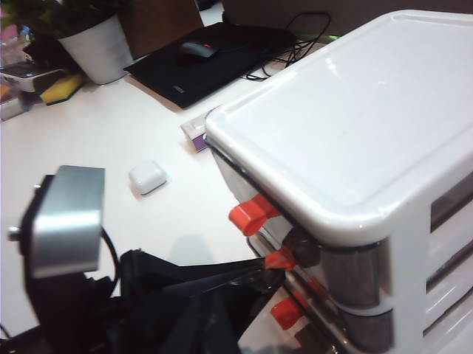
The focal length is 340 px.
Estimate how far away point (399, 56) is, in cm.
19.0
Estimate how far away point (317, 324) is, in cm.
20.9
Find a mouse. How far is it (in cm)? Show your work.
Pixel: (193, 51)
Edge pixels: (177, 53), (218, 49)
Size in the image = √((218 − 177)² + (53 − 49)²) = 41 px
Real size ≈ 9.5 cm
Distance from the camera = focal length × real size / size in the image = 340 × 9.5 / 41 = 78.8 cm
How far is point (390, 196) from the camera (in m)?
0.118
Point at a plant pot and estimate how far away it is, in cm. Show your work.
Pixel: (99, 48)
Edge pixels: (78, 63), (126, 42)
Size in the image = √((126 − 78)² + (63 − 42)²) = 52 px
Real size ≈ 13.1 cm
Distance from the camera = focal length × real size / size in the image = 340 × 13.1 / 52 = 85.7 cm
